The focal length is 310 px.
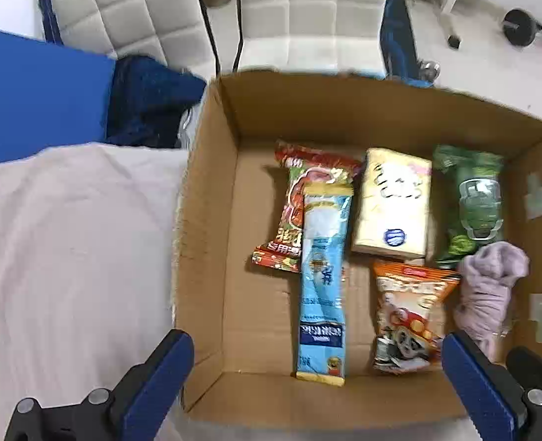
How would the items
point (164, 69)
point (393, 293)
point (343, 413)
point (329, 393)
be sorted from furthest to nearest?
point (164, 69)
point (393, 293)
point (329, 393)
point (343, 413)

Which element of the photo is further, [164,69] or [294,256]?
[164,69]

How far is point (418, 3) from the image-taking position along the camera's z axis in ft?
4.476

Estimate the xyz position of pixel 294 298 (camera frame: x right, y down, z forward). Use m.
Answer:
(0.021, 0.073, 0.279)

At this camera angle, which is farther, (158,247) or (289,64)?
(289,64)

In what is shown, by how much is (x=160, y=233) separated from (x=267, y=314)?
0.448 feet

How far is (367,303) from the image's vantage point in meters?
0.274

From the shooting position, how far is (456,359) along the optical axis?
0.087 metres

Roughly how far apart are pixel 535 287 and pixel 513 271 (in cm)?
7.7

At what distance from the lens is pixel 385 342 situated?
0.253m

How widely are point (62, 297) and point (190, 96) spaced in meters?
0.564

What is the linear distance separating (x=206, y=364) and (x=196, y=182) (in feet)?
0.462

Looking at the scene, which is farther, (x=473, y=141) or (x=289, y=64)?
(x=289, y=64)

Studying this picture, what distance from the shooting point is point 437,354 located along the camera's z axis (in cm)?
22.5

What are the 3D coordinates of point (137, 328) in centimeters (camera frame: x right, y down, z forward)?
(-14.0, 10.7, 27.7)

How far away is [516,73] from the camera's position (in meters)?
1.211

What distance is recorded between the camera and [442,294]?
233mm

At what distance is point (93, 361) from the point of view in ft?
0.863

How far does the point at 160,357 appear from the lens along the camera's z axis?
0.094 m

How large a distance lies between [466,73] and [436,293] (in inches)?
60.83

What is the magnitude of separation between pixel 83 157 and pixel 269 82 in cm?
26.8

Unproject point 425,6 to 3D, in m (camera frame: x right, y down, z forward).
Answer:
(0.884, -1.358, 1.357)

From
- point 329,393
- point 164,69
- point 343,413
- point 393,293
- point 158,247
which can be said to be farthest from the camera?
point 164,69
